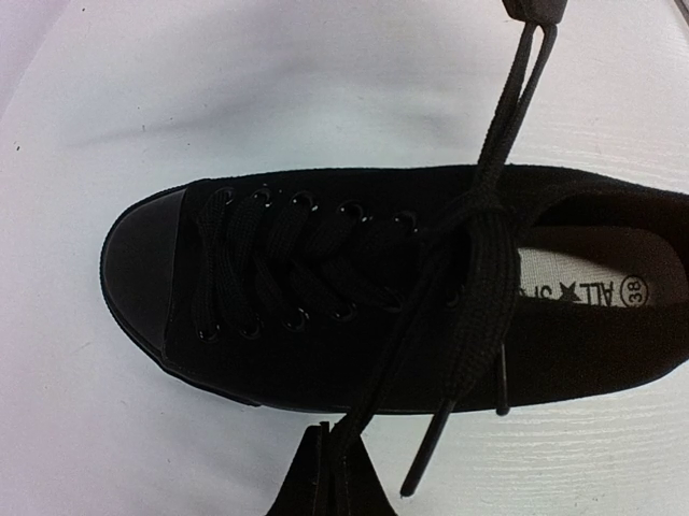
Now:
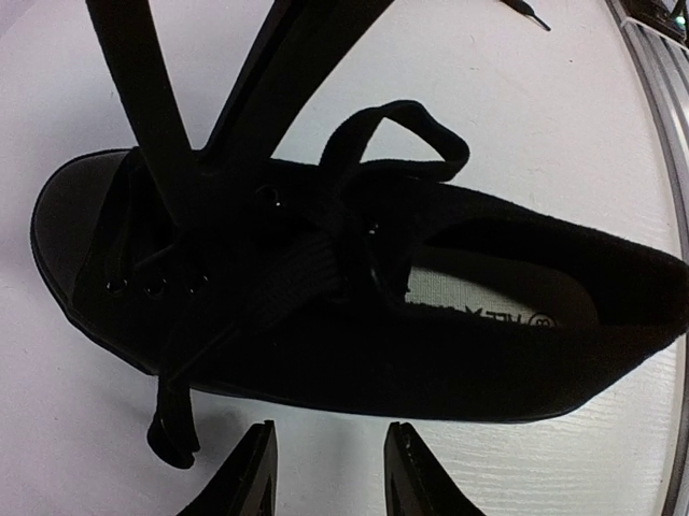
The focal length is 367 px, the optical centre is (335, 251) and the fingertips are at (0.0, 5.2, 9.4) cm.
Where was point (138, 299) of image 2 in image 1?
[234, 341]
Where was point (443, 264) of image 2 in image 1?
[534, 244]
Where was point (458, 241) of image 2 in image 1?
[546, 218]
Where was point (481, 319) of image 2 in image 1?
[593, 308]
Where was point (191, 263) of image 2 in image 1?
[283, 299]
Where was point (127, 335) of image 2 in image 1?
[231, 378]
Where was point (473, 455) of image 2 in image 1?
[580, 423]
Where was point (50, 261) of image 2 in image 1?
[132, 319]
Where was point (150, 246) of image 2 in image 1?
[237, 289]
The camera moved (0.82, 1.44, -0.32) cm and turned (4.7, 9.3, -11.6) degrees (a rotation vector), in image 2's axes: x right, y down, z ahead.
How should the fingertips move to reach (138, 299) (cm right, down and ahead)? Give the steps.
Same point in image 1: (234, 341)
Lens distortion: large, but it has little effect on this depth
Without the rotation = (234, 341) rotated by (-4.7, -9.3, 11.6) degrees = (142, 350)
Disparity in y = 350 - 299 = 51 px
Pixels from centre = 350 - 251 = 99 px
Depth = (focal length * move down - pixels from centre * move ahead) / disparity = (367 * 1.44 - 99 * (-0.32)) / 51 = (528.48 - (-31.68)) / 51 = 560.16 / 51 = 11.0 cm
Right of the camera: about -6.6 cm
Down from the camera: about 1.6 cm
From the fingertips = (right, down, depth) - fingertips = (-6.6, 1.6, 11.0) - (0.0, 5.2, 9.4) = (-6.6, -3.6, 1.6) cm
Would the fingertips close on that exact spot? no
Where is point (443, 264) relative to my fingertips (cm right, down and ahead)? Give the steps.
Same point in image 1: (534, 244)
Lens distortion: large, but it has little effect on this depth
Without the rotation = (534, 244) rotated by (-4.7, -9.3, 11.6) degrees = (458, 305)
Disparity in y = 305 - 264 = 41 px
Pixels from centre = 305 - 251 = 54 px
Depth = (focal length * move down - pixels from centre * move ahead) / disparity = (367 * 1.44 - 54 * (-0.32)) / 41 = (528.48 - (-17.28)) / 41 = 545.76 / 41 = 13.3 cm
Right of the camera = (x - centre x) * depth / focal length = (443 - 335) * 13.3 / 367 = 3.9 cm
Down from the camera = (y - centre y) * depth / focal length = (264 - 251) * 13.3 / 367 = 0.5 cm
From the fingertips = (right, down, depth) - fingertips = (3.9, 0.5, 13.3) - (0.0, 5.2, 9.4) = (3.9, -4.7, 3.9) cm
Would the fingertips close on that exact spot? no
